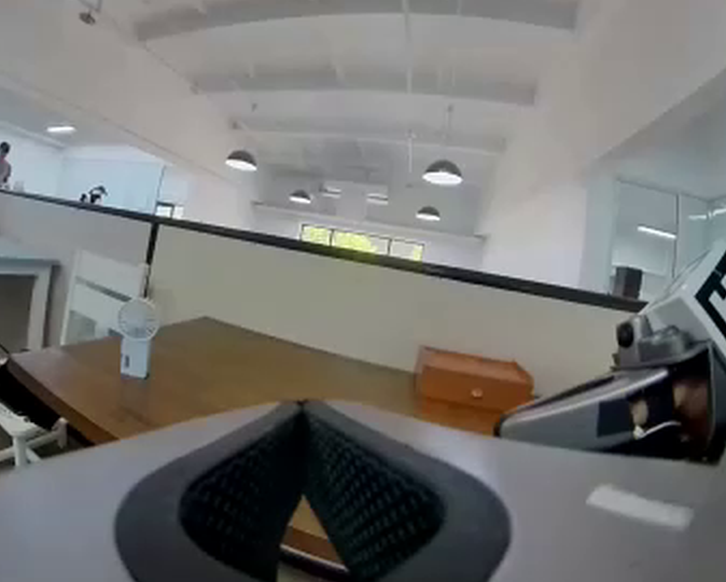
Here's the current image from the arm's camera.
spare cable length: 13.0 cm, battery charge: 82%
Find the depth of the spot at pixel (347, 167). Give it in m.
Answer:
Approx. 6.27 metres.
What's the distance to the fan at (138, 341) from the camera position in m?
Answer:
Approx. 0.45 metres.
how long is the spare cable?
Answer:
13.0 cm
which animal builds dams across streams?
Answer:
Beavers build dams across streams.
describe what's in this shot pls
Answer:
A gripper's dark fingers point at a wooden desk with a small white fan and an orange-brown box, in a bright white office with hanging lamps.
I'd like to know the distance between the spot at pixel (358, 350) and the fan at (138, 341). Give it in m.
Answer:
Approx. 0.55 metres.
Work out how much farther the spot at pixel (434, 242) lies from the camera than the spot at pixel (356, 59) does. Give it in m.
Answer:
Approx. 2.67 metres.
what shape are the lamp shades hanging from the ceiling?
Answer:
They're dome-shaped, like half spheres.
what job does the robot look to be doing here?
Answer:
No clear task is under way; the gripper is just facing a desk and isn't visibly holding anything.
